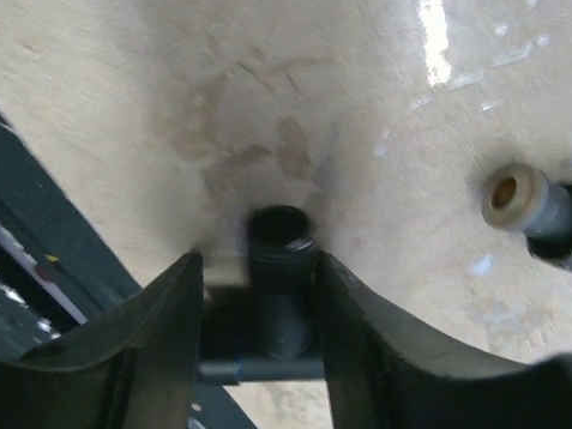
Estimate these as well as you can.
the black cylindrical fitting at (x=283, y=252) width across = 2 cm
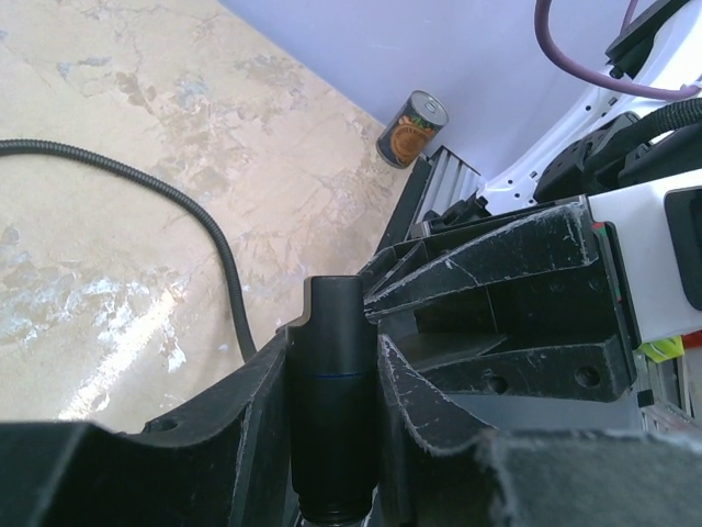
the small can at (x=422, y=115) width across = 7 cm
